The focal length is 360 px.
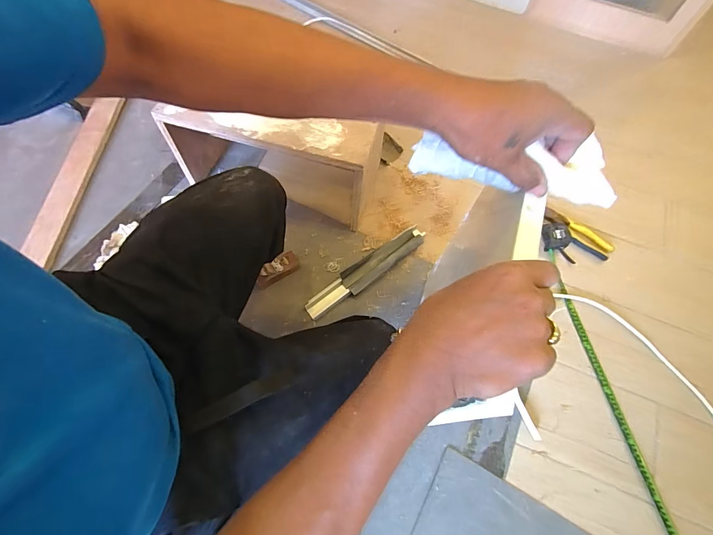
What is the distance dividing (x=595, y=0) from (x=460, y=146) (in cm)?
147.3

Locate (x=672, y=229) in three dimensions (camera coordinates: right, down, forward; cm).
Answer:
(84.2, -10.2, 97.2)

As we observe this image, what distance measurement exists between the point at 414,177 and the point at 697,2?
3.748 ft

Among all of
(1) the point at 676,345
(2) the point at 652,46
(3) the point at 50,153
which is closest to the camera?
(1) the point at 676,345

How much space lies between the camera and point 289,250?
0.885 metres

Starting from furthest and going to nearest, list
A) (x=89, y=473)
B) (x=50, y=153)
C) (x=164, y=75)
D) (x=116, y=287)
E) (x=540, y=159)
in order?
(x=50, y=153)
(x=116, y=287)
(x=540, y=159)
(x=164, y=75)
(x=89, y=473)

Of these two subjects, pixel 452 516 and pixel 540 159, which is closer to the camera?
pixel 540 159

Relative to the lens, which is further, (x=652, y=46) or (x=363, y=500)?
(x=652, y=46)

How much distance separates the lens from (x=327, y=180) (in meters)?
0.965

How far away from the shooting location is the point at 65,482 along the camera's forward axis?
21.6 centimetres

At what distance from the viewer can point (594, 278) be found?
0.907 m

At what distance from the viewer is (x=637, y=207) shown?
100.8 cm

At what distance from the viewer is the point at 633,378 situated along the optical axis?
80.3 centimetres

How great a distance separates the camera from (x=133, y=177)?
93.3cm

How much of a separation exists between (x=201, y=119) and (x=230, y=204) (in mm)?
275

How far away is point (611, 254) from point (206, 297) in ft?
3.188

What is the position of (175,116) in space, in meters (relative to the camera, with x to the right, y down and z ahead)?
(-0.363, -0.302, 0.731)

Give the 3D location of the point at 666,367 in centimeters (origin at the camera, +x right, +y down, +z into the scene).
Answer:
(69.5, 22.5, 81.8)

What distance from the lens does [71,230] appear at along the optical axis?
85.4 cm

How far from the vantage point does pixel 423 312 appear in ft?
0.884

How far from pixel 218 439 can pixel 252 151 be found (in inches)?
30.04

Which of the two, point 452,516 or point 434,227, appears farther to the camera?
point 434,227

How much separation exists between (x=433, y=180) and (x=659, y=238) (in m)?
0.615
